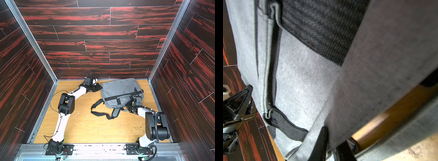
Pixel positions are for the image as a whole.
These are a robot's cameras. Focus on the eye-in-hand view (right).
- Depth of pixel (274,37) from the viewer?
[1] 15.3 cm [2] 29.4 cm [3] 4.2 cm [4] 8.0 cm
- 4
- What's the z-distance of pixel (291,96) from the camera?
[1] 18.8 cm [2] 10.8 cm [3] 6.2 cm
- 2
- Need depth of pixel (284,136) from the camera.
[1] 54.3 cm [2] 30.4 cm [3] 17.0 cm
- 3
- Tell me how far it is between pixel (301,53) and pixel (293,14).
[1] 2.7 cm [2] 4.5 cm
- 1
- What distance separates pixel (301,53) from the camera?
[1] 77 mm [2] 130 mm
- 1
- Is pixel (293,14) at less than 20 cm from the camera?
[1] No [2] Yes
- 2
